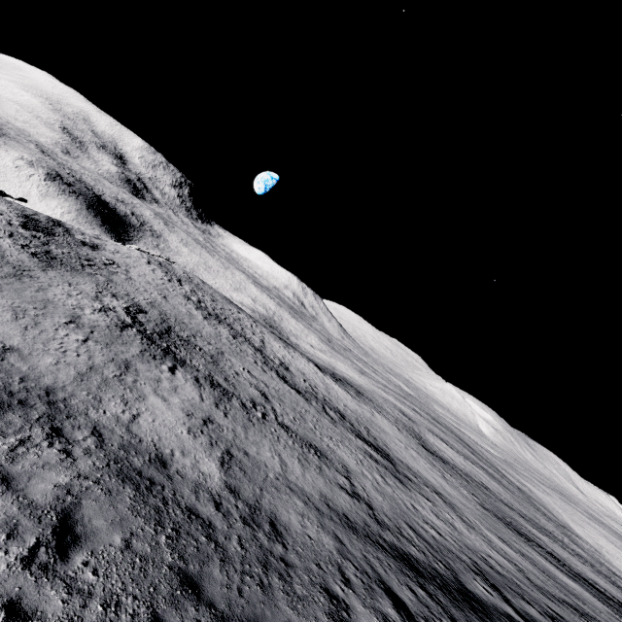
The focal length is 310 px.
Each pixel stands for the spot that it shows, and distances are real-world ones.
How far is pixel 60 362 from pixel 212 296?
122ft

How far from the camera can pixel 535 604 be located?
15.5 meters

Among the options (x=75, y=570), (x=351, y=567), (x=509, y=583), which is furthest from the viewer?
(x=509, y=583)

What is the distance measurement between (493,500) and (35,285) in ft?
175

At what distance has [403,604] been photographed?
927cm

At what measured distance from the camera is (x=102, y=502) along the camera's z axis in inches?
263

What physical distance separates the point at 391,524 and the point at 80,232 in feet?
126

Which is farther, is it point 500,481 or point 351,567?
point 500,481

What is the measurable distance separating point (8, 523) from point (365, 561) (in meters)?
9.97

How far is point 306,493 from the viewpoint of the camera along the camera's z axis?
42.3ft

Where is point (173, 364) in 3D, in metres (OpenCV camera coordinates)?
(-7.57, 2.97, 17.11)

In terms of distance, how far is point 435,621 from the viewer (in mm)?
9367

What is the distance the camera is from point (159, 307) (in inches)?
1052

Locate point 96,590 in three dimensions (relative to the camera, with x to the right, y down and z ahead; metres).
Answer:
(-3.41, 4.45, 4.95)

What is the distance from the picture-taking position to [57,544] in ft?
17.5

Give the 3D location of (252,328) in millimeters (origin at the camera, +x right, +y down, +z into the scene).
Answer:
(-8549, 2473, 45219)

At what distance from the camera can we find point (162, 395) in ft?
44.0

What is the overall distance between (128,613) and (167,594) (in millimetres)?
781

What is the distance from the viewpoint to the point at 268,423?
17.5m

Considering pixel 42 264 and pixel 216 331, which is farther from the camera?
pixel 216 331

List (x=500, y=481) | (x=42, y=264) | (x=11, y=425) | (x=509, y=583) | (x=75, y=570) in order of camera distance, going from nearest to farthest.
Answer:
(x=75, y=570)
(x=11, y=425)
(x=509, y=583)
(x=42, y=264)
(x=500, y=481)

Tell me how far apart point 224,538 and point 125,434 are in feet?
14.9

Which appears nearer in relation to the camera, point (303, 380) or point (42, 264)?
point (42, 264)
